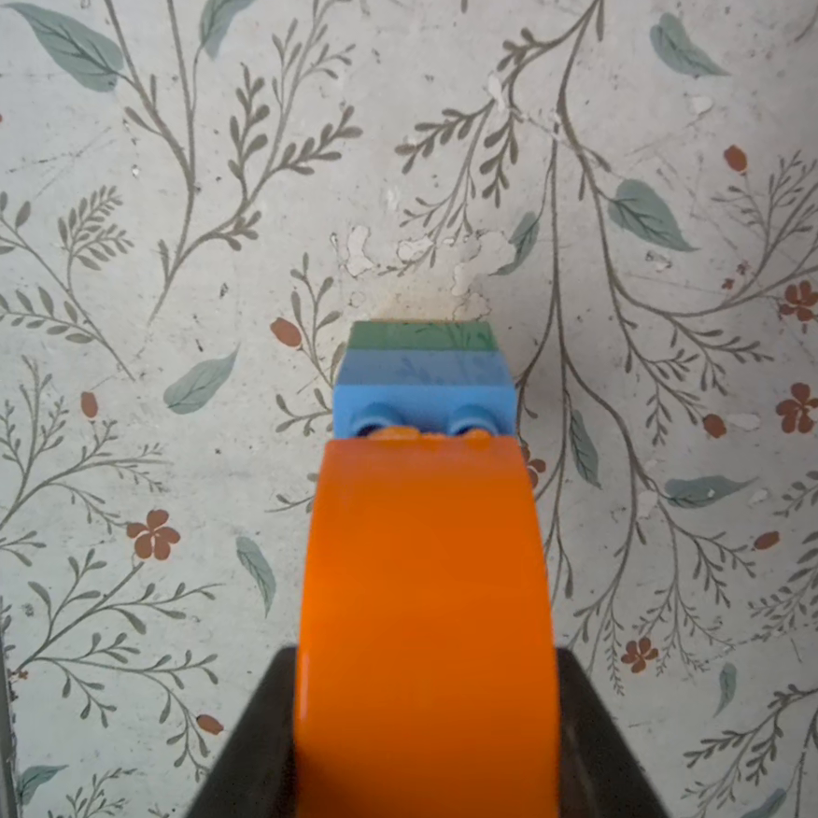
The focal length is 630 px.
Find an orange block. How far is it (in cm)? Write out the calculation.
Position in the image: (428, 636)
Endpoints: (297, 666), (555, 666)
Apparent size = 555 − 297 = 258 px
Real size ≈ 3.2 cm
Distance from the camera = focal length × real size ÷ apparent size = 630 × 3.2 ÷ 258 = 7.8 cm
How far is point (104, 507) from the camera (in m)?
0.219
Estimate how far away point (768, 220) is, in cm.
19.8
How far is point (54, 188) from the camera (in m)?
0.191
